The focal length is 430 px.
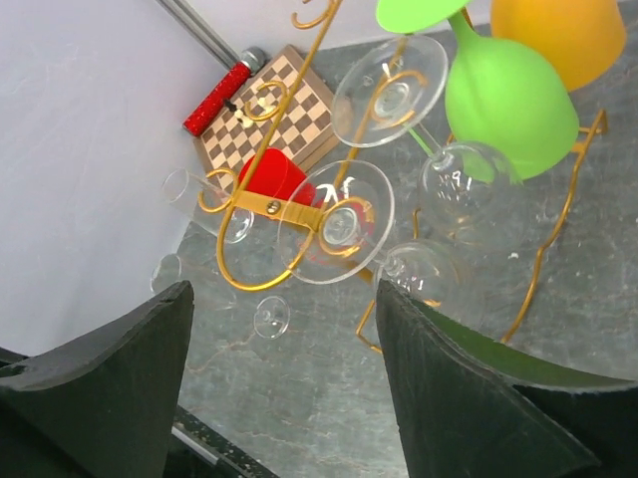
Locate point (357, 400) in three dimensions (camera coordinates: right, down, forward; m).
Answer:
(0.047, 0.201, 0.537)

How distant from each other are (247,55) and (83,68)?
32.6 cm

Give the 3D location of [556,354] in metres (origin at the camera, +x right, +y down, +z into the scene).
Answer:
(0.239, 0.116, 0.450)

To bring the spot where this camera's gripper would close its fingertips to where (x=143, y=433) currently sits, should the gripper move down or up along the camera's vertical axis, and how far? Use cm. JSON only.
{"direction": "down", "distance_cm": 2.7}

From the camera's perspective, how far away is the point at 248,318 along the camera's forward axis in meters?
0.68

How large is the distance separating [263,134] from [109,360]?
0.75m

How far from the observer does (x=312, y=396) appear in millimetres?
571

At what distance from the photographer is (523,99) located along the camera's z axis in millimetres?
296

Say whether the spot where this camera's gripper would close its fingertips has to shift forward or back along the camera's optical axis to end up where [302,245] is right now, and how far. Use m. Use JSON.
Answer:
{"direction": "forward", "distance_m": 0.094}

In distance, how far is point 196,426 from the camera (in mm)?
658

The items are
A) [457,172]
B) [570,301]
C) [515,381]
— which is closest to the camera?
[515,381]

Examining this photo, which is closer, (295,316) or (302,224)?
(302,224)

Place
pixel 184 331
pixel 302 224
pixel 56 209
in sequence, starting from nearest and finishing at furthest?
pixel 184 331 → pixel 302 224 → pixel 56 209

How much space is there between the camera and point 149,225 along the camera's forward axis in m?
0.86

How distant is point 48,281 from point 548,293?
2.496ft

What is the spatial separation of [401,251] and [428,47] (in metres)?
0.12

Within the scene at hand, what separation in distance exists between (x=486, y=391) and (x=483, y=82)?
270 millimetres

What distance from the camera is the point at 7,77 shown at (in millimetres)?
632

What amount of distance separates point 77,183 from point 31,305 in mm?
226

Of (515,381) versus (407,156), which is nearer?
(515,381)

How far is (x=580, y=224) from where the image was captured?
48.5 centimetres

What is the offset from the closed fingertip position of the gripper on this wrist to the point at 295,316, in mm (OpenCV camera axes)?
(-23, 96, 486)

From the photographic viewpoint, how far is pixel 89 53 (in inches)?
28.50

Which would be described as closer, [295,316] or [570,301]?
[570,301]

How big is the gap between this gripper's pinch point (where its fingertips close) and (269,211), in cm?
12.2

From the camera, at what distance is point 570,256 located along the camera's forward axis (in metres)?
0.48

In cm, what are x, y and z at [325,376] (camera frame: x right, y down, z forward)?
(0.8, 18.3, 57.2)
